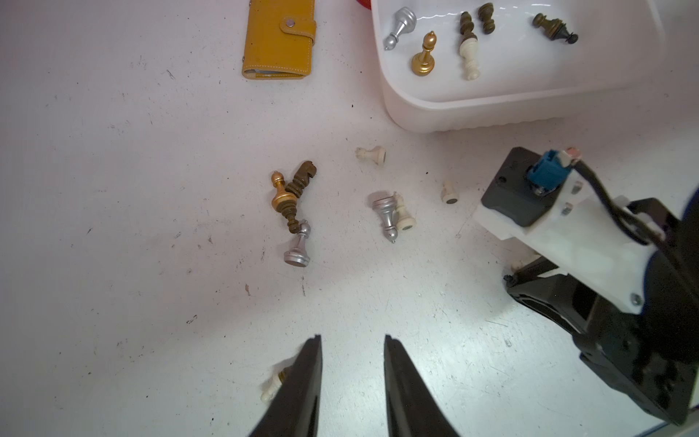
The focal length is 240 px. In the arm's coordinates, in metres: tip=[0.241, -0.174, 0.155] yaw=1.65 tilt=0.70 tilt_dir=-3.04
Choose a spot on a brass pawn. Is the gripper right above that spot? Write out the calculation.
Brass pawn: at (285, 201)
Going straight down, the gripper lands at: (353, 307)
Offset right in the image: about -0.066 m
Offset up in the image: about 0.094 m
Image right, in the arm's axes = (cos(yaw), sin(yaw)) = (cos(1.65), sin(1.65)) = (-0.079, 0.997)
Image up, in the arm's axes = (-sin(yaw), cos(yaw)) = (-0.997, -0.079)
Move = offset right * image right + offset up * image up = -0.066 * (-0.079, 0.997) + 0.094 * (-0.997, -0.079) = (-0.089, -0.073) m
Goal = tip + move = (0.241, -0.174) + (-0.089, -0.073) = (0.152, -0.247) m
Length of the move = sqrt((-0.089)^2 + (-0.073)^2) = 0.115 m
Lined up (within 0.02 m)? 0.115 >= 0.02, so no
